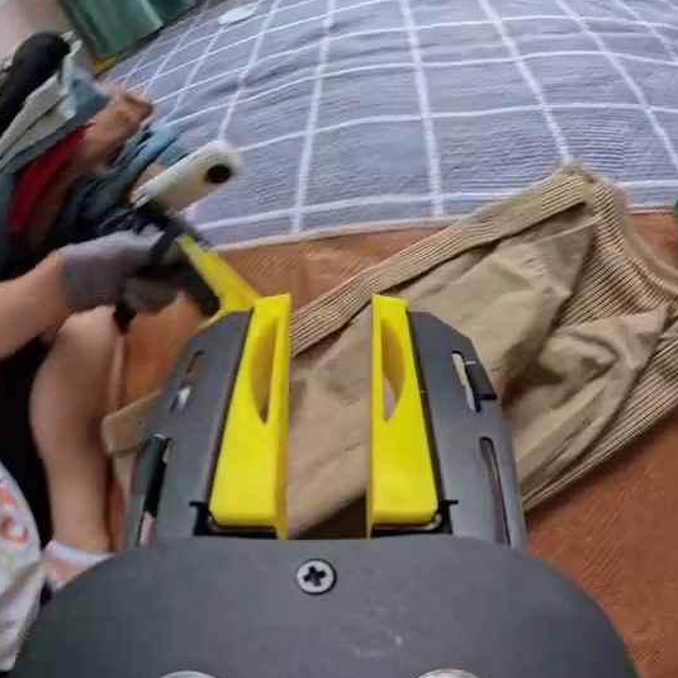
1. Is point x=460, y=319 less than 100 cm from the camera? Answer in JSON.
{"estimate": true}
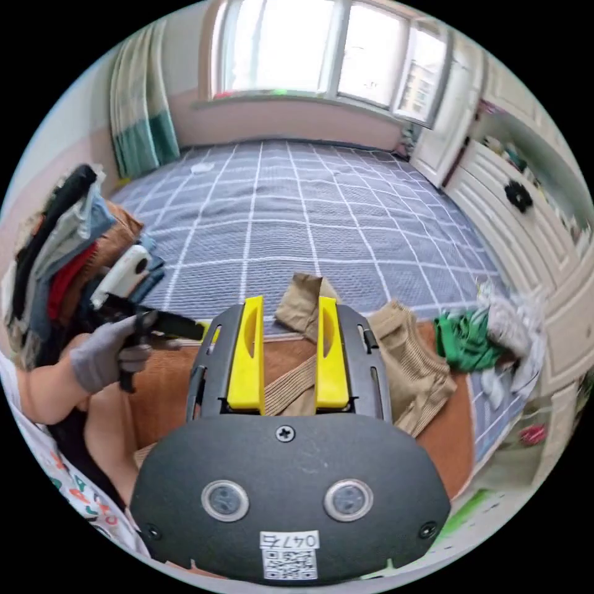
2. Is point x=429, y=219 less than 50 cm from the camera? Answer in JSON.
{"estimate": false}
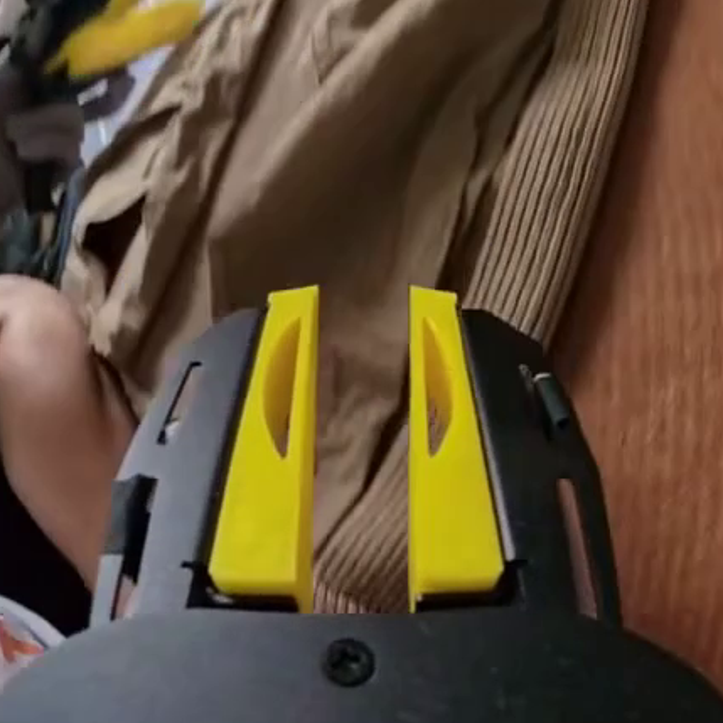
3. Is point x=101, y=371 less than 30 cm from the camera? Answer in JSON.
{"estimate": false}
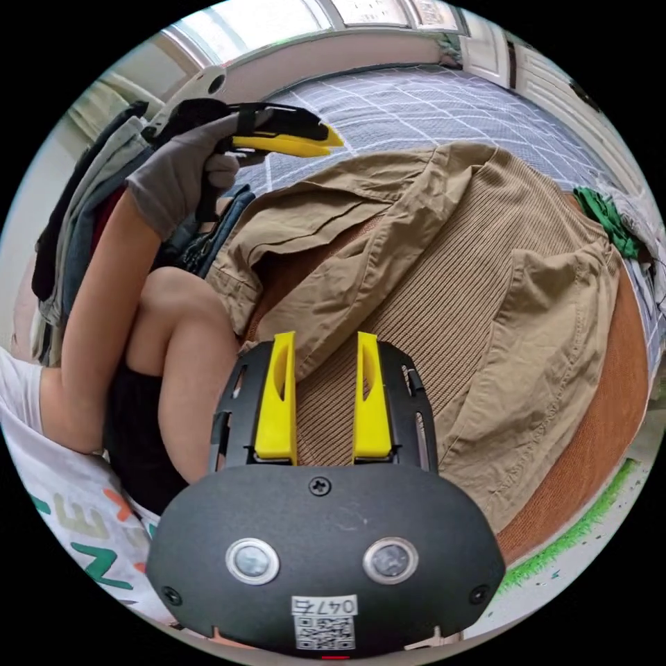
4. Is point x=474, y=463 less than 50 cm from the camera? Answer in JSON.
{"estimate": true}
